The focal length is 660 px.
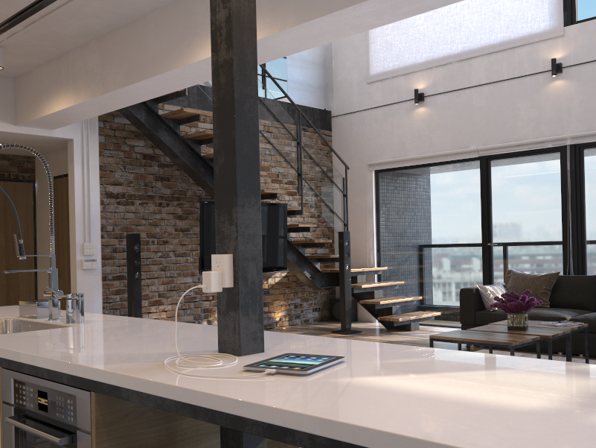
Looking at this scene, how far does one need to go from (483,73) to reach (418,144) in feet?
3.78

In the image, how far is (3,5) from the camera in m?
4.37

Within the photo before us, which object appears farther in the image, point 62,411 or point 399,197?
point 399,197

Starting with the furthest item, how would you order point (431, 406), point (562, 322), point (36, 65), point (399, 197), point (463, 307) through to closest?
point (399, 197) > point (463, 307) > point (36, 65) > point (562, 322) > point (431, 406)

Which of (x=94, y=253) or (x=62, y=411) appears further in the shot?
(x=94, y=253)

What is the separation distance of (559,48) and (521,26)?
531mm

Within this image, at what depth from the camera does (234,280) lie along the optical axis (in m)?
1.90

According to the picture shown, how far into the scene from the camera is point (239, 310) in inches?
74.4

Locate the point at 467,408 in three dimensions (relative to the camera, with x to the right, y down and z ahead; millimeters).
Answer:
(316, 344, 1226)

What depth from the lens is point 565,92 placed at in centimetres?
716

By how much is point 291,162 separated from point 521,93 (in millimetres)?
2690

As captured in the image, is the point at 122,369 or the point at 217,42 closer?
the point at 122,369

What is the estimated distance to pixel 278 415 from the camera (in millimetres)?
1261

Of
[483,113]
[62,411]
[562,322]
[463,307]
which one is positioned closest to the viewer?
[62,411]

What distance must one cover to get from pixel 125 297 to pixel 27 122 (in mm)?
2018

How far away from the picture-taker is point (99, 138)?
22.1 ft

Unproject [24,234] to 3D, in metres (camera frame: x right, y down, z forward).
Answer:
(-3.31, 0.13, 7.89)

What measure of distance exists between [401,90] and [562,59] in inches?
81.0

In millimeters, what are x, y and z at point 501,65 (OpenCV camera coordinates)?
(2319, -1808, 7675)

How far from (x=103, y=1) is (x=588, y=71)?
5.05m

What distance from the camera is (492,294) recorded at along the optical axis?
21.4ft

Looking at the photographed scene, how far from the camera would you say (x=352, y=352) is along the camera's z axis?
1.91m

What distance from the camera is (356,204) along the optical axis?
358 inches
